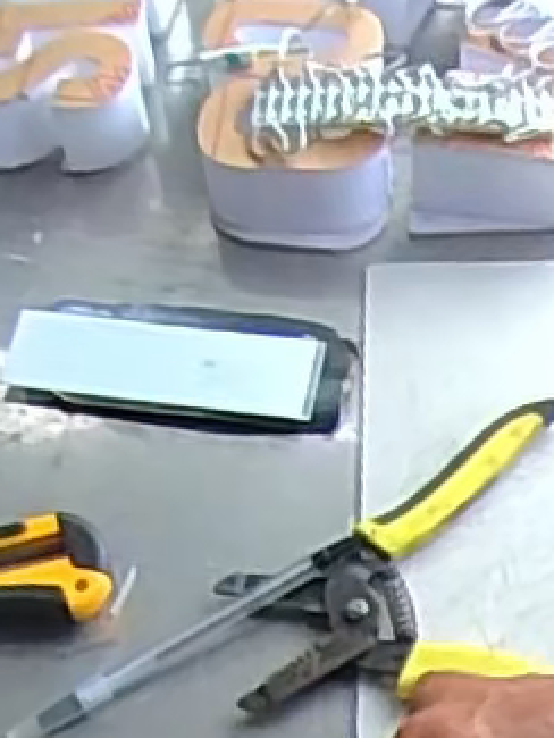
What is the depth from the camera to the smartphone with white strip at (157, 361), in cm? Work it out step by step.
Opposite edges: (4, 354), (348, 381)
Real size across the line of sight ≈ 14.8 cm
Apparent size = sqrt((348 - 4)^2 + (381 - 354)^2) = 345 px
Focal length ≈ 1430 px
Depth = focal length * real size / apparent size = 1430 * 14.8 / 345 = 61.3 cm
